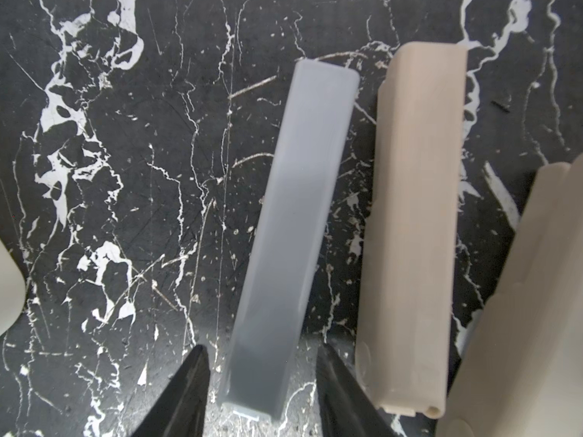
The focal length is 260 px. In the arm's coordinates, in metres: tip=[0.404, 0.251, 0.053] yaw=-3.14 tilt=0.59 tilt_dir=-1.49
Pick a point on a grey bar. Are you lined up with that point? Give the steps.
Grey bar: at (283, 258)
Spot straight below the gripper: (268, 352)
Offset right in the picture ≈ 0.006 m
Offset up in the picture ≈ 0.033 m
Picture right, in the arm's axes = (cos(yaw), sin(yaw)) = (cos(-3.14), sin(-3.14)) = (-1.000, -0.002)
Picture up, in the arm's axes = (-sin(yaw), cos(yaw)) = (0.002, -1.000)
Move = offset right * picture right + offset up * picture up = 0.006 * (-1.000, -0.002) + 0.033 * (0.002, -1.000) = (-0.006, -0.033) m
Target = tip + move = (0.404, 0.251) + (-0.006, -0.033) = (0.398, 0.218) m
Length of the move = sqrt((-0.006)^2 + (-0.033)^2) = 0.034 m
Lined up (within 0.02 m)? 0.034 >= 0.02, so no
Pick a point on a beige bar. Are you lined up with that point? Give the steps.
Beige bar: at (403, 330)
Spot straight below the gripper: (268, 352)
Offset right in the picture ≈ 0.052 m
Offset up in the picture ≈ 0.008 m
Picture right, in the arm's axes = (cos(yaw), sin(yaw)) = (cos(-3.14), sin(-3.14)) = (-1.000, -0.002)
Picture up, in the arm's axes = (-sin(yaw), cos(yaw)) = (0.002, -1.000)
Move = offset right * picture right + offset up * picture up = 0.052 * (-1.000, -0.002) + 0.008 * (0.002, -1.000) = (-0.052, -0.008) m
Target = tip + move = (0.404, 0.251) + (-0.052, -0.008) = (0.352, 0.243) m
Length of the move = sqrt((-0.052)^2 + (-0.008)^2) = 0.053 m
Lined up (within 0.02 m)? 0.053 >= 0.02, so no
